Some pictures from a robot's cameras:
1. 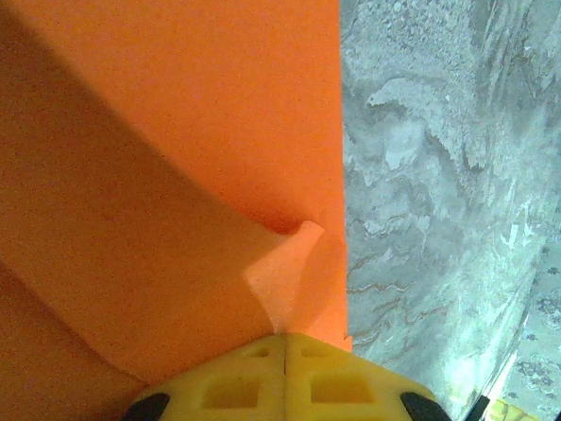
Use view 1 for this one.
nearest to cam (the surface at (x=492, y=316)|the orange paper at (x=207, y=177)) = orange paper at (x=207, y=177)
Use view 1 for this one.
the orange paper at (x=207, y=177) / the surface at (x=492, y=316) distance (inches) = 13.6
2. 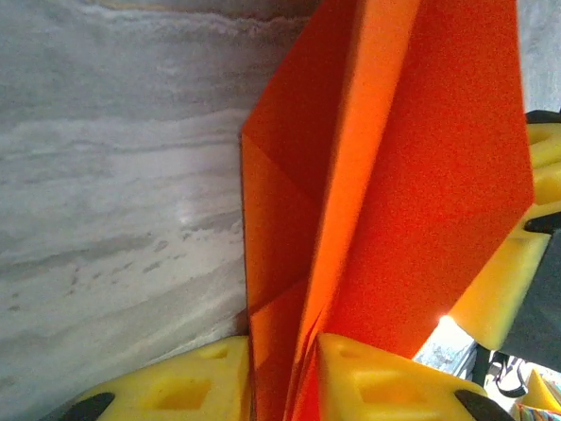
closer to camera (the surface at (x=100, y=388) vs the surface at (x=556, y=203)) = surface at (x=100, y=388)
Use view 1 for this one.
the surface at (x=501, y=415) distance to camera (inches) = 18.9
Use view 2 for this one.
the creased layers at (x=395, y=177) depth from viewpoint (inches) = 3.2
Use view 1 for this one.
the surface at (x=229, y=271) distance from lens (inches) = 2.8
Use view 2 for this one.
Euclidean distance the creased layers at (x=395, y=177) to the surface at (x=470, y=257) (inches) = 0.9
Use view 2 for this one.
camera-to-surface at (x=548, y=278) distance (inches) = 3.2
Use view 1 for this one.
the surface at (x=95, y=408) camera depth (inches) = 2.3
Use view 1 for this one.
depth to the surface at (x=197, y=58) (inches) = 2.2
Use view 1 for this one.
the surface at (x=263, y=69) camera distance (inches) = 2.6
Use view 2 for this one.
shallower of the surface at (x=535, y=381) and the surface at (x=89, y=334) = surface at (x=89, y=334)
